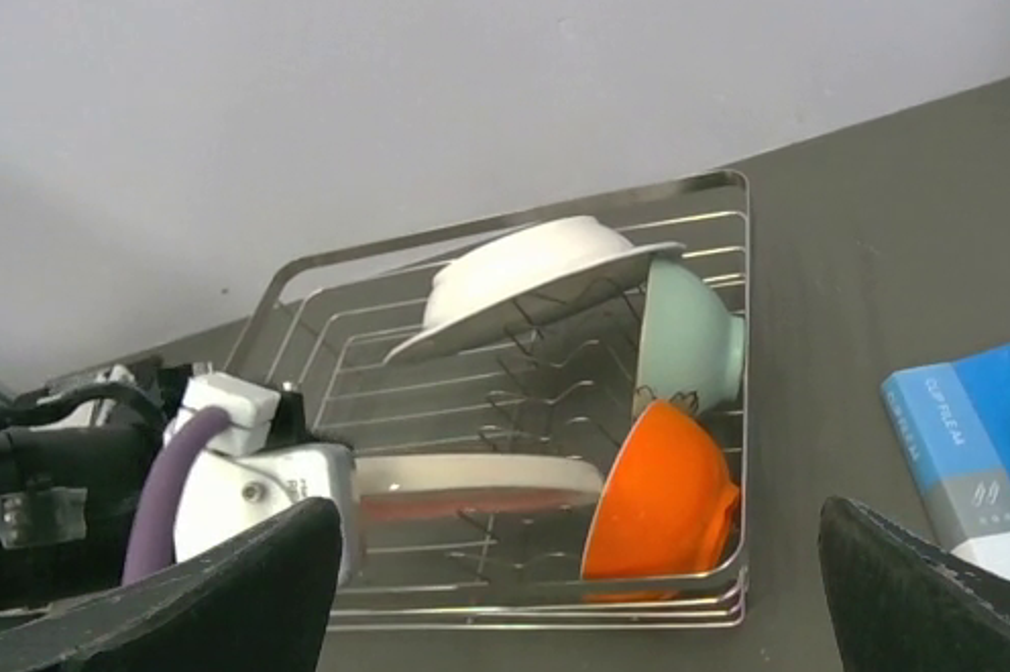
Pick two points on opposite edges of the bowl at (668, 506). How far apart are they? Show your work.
Actual size ≈ 8.5 cm
Edges: (641, 576), (699, 426)
Size in pixels = sqrt((699 - 641)^2 + (576 - 426)^2) = 161 px
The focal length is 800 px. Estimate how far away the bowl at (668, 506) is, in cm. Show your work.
Distance from the camera = focal length * actual size / size in pixels = 800 * 8.5 / 161 = 42.2 cm
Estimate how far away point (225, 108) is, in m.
0.681
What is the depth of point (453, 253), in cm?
79.8
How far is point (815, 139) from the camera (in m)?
0.718
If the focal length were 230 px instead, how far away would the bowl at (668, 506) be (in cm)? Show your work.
Distance from the camera = focal length * actual size / size in pixels = 230 * 8.5 / 161 = 12.1 cm
